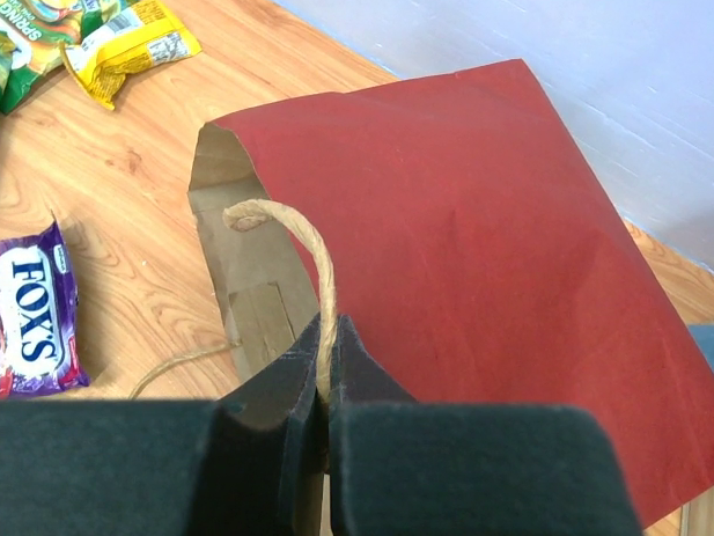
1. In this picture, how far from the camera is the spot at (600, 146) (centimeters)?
From the viewpoint of this photo, the spot at (600, 146) is 40.8 centimeters away.
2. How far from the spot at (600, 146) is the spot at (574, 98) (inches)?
A string stretched from the spot at (574, 98) to the spot at (600, 146) would measure 2.1 inches.
